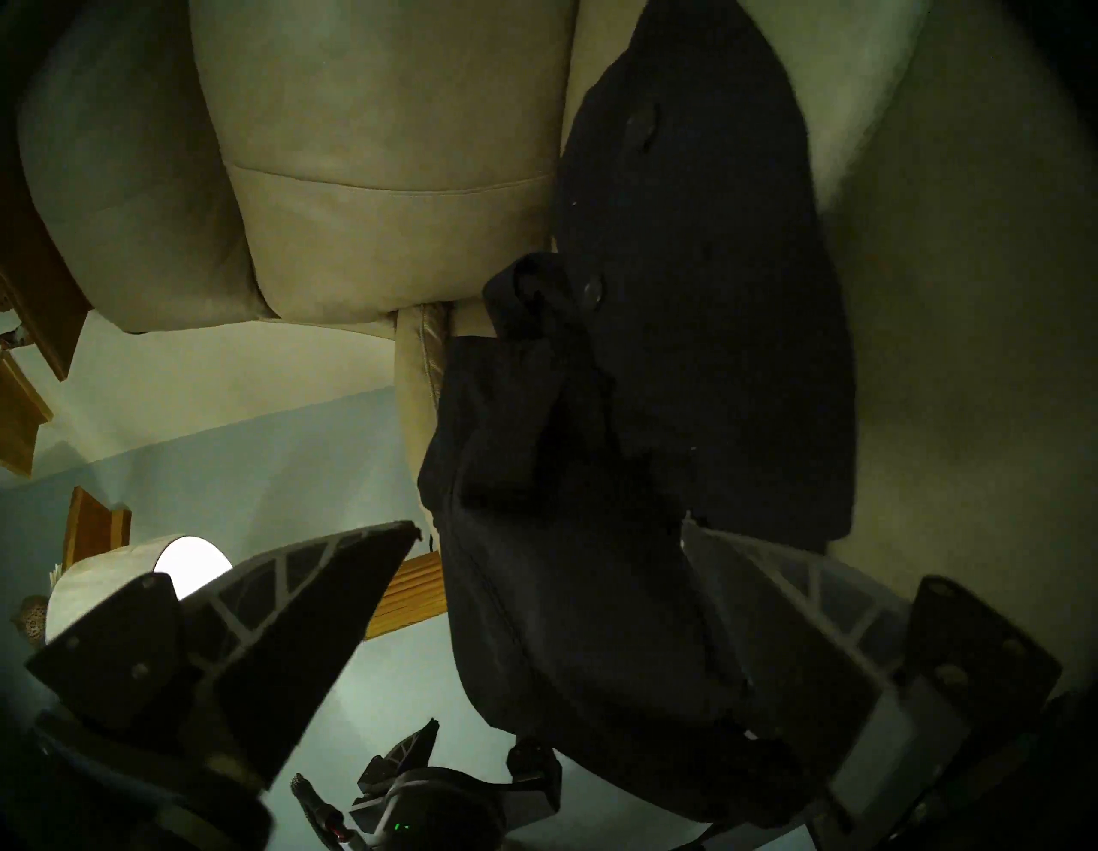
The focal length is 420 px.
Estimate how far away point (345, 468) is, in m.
1.314
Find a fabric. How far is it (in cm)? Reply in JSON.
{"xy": [665, 373], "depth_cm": 19.9}
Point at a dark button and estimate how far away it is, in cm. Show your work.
Pixel: (642, 125)
Edges: (637, 151), (645, 104)
Size in pixels = √((645 − 637)² + (151 − 104)²) = 48 px
Actual size ≈ 2.2 cm
Distance = focal length × actual size / size in pixels = 420 × 2.2 / 48 = 19.3 cm
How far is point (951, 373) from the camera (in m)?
0.113
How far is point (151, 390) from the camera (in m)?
1.100
